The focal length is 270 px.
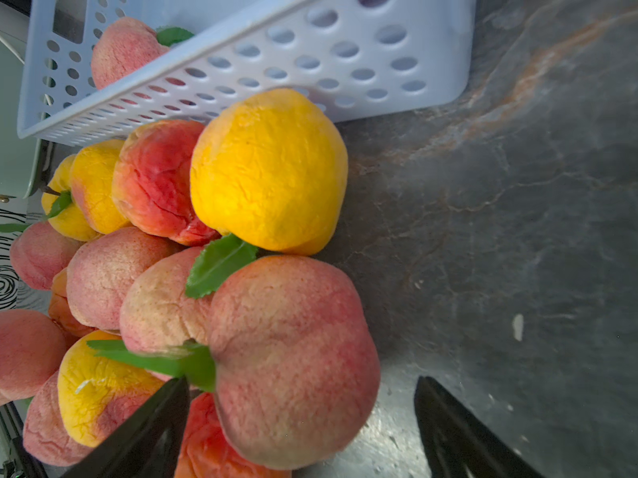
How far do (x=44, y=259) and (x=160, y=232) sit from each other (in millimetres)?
211

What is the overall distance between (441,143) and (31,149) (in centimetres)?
59.7

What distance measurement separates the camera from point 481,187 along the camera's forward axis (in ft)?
0.37

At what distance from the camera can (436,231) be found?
4.76 inches

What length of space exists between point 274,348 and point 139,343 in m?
0.07

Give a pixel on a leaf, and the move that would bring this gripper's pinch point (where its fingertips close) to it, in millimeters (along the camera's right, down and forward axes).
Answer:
(201,367), offset (-35, -9, -6)

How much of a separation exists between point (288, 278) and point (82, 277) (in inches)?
5.25

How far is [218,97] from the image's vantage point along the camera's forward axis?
121 millimetres

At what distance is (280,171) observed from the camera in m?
0.09

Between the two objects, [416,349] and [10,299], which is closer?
[416,349]

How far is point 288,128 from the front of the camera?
9.4 cm

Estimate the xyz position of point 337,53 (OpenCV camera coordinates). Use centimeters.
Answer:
(0.6, -5.7, 8.8)

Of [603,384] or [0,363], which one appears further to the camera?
[0,363]

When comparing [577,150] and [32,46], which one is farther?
[32,46]

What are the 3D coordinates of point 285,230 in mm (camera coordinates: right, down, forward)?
(-13, -3, 97)

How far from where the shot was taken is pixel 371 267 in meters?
0.13

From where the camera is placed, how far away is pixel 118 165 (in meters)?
0.13

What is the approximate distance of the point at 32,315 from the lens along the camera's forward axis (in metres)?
0.20
